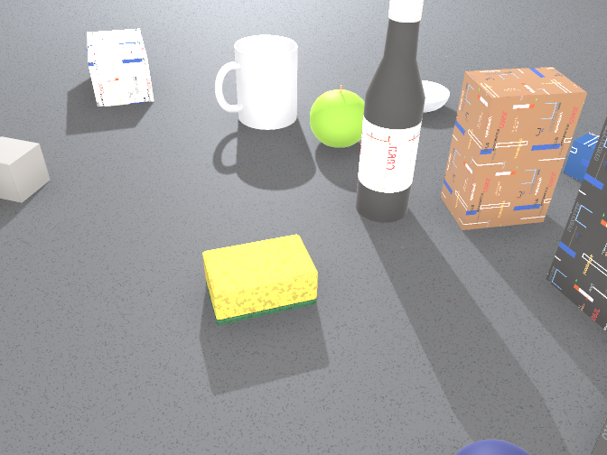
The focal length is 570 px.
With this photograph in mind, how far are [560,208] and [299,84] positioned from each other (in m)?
0.456

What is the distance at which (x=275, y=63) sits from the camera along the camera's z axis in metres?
0.738

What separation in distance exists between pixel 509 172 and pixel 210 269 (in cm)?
31.8

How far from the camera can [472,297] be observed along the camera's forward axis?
0.534 meters

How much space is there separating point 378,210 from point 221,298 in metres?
0.217

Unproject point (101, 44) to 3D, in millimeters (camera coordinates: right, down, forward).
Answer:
(-299, -271, 851)

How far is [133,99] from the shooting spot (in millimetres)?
845

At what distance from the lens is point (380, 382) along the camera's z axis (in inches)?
17.92

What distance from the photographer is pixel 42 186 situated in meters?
0.670

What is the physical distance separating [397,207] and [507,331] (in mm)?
182

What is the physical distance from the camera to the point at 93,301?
1.716 feet

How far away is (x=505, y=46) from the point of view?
108.3cm

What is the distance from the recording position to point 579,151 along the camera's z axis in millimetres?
687

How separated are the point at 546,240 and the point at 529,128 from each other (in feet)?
0.429

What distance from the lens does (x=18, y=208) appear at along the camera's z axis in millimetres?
635

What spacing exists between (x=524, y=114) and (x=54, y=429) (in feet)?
1.588

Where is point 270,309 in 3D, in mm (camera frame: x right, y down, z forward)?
(-29, 73, 510)

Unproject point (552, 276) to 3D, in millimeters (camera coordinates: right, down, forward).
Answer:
(243, 48, 545)
